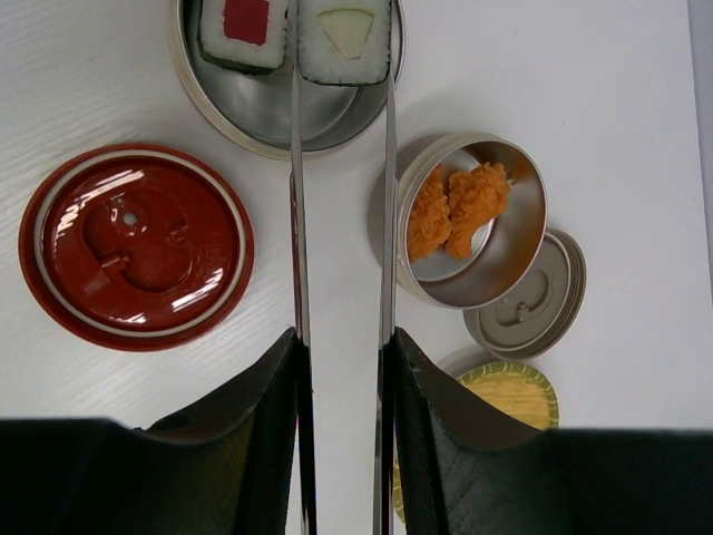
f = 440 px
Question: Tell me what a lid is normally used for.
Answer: Covering and closing a container

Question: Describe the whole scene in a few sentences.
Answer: A gripper with two long, thin metal fingers reaches over a white table, with two sushi-like pieces in a round metal bowl near the fingertips. To the right, another round metal container holds two orange, crispy-looking pieces of food, with a grey lid beside it. A shiny red lid lies on the left, and something yellow with a green patterned edge is partly hidden behind the gripper.

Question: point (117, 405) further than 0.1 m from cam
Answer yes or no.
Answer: yes

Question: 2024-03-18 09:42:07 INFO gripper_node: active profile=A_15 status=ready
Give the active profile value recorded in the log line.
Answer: A_15

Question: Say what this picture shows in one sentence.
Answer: A two-fingered gripper is held above a white table with metal food containers, lids, sushi-like pieces and crispy orange food.

